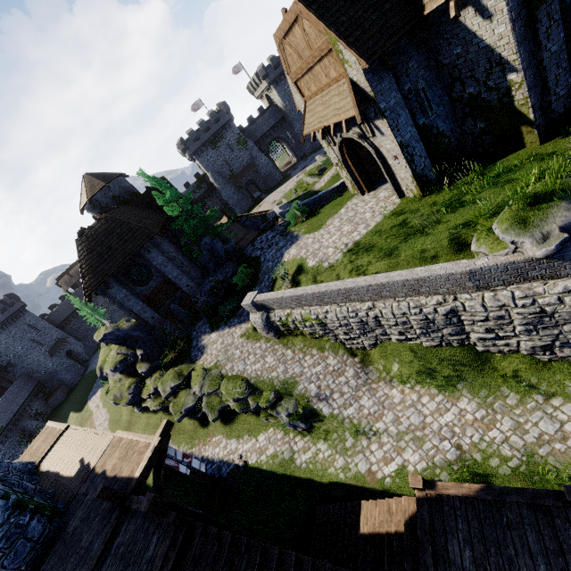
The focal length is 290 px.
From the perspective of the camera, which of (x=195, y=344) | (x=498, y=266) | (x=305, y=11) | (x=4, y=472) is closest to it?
(x=498, y=266)

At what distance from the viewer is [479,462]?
9203 millimetres

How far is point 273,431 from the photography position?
14.9 metres

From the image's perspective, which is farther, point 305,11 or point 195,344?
point 195,344

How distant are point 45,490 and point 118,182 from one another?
91.4 ft

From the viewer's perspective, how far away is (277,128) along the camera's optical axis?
59.2 metres

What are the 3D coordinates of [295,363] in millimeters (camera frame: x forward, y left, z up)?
(16000, -575, -4375)

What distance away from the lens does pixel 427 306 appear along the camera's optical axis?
1054 centimetres

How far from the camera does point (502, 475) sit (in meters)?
8.66

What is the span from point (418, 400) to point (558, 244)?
7.27 metres

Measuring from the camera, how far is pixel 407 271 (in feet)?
34.7

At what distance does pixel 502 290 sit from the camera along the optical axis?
8.95m

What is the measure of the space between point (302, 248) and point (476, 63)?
36.1 feet

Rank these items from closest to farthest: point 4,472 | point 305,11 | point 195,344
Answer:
point 305,11
point 4,472
point 195,344

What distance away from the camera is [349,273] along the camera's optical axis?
44.4 feet

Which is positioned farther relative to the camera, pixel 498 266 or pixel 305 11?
pixel 305 11

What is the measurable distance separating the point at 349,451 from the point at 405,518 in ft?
16.3

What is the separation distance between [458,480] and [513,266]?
6.94m

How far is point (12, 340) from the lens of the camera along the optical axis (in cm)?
4472

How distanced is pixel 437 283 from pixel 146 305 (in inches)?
813

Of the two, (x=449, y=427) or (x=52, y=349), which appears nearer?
(x=449, y=427)

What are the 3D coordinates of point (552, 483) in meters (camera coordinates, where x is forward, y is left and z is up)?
(7.87, -7.36, -5.45)

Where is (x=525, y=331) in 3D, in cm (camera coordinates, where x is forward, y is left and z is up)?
(910, -767, -146)
